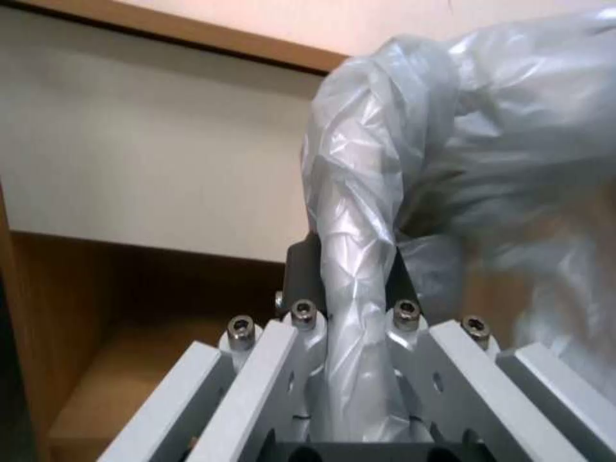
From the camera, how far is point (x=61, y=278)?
about 36.7 cm
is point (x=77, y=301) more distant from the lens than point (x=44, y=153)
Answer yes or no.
yes
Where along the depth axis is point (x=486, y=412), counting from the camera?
about 6.6 cm
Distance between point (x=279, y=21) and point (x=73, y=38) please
about 16.1 cm
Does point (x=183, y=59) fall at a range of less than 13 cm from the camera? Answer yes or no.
no
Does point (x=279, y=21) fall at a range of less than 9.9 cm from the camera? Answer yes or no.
no
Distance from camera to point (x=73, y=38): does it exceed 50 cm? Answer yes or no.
no
